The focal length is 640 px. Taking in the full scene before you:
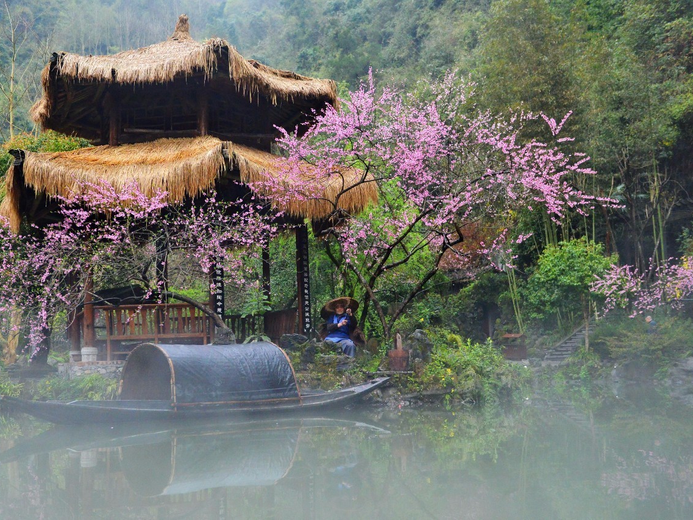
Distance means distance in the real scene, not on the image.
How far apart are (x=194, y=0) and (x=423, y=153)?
136ft

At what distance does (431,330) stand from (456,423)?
144 inches

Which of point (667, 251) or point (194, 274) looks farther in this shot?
point (667, 251)

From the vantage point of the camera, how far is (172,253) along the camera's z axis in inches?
370

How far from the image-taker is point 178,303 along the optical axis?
29.3 ft

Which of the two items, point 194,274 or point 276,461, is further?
point 194,274

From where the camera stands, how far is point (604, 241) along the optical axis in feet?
48.2

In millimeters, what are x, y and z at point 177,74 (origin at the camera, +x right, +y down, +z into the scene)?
(-2397, -2641, 9186)

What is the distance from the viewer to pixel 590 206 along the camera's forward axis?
13.7 meters

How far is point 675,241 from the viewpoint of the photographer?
13.9 m

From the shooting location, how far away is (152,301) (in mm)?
9250

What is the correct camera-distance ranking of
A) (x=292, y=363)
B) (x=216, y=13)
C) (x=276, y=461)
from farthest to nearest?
(x=216, y=13), (x=292, y=363), (x=276, y=461)

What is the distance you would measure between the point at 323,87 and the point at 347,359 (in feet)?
14.2

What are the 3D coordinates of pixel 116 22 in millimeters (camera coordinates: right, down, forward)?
(-12270, -12666, 34528)

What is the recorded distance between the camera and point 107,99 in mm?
10062

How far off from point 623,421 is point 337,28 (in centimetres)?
2514

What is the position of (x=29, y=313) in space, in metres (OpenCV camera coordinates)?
(-4.51, 0.76, 9.26)

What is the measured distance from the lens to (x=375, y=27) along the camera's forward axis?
99.4ft

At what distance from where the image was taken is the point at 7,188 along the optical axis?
8.90m

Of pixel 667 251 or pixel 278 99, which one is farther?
pixel 667 251

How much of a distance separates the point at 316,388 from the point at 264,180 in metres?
2.96

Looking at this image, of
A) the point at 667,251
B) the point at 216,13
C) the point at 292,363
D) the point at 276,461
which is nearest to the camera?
the point at 276,461

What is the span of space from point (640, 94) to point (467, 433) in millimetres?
9972
